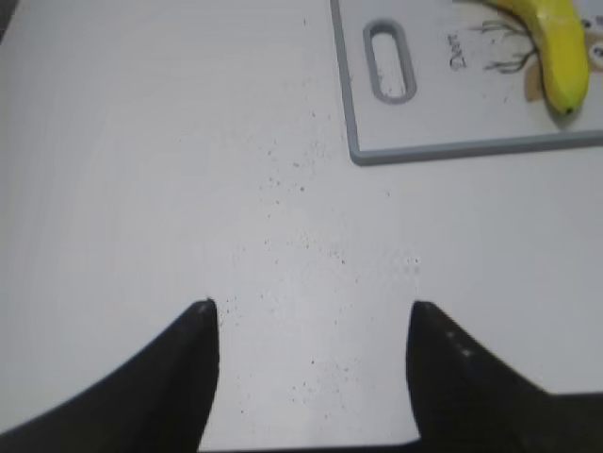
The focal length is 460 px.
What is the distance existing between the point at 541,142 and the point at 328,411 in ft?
0.899

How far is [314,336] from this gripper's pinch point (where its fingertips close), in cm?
21.3

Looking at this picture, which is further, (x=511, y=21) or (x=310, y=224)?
(x=511, y=21)

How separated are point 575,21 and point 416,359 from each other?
1.363 ft

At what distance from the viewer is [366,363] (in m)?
0.315

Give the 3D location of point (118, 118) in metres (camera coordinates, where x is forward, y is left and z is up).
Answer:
(0.441, 0.176, 0.089)

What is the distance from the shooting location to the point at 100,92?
0.459 meters

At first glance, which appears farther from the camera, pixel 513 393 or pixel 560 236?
pixel 560 236

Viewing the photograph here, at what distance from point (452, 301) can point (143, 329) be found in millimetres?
223

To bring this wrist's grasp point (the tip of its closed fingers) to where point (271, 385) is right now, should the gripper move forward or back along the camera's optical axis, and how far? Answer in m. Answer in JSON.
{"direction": "forward", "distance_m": 0.192}

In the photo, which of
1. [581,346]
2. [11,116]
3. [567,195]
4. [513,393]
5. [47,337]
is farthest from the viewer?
[11,116]

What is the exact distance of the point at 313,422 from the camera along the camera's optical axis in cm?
29.9

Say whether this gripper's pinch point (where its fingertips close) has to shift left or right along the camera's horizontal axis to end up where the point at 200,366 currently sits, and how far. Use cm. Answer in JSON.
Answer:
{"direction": "left", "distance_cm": 2.6}

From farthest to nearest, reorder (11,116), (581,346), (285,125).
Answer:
(11,116) > (285,125) > (581,346)

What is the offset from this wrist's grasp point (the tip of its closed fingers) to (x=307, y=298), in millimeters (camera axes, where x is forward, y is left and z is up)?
(221, 0, -31)

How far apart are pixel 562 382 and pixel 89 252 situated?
0.354 metres

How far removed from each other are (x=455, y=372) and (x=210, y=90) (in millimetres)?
410

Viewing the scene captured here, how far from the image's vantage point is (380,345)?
1.050ft

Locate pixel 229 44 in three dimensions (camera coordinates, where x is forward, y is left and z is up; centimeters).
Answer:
(48.1, 7.8, 17.4)

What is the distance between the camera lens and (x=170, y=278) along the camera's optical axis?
35.5cm

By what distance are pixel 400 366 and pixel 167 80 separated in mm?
343

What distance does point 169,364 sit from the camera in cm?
8.7

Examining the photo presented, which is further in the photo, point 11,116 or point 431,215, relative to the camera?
point 11,116

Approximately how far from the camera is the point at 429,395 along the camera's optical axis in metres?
0.105

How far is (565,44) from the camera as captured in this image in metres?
0.399

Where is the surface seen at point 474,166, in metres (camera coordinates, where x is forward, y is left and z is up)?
(0.387, -0.142, 0.038)

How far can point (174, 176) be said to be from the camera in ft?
1.323
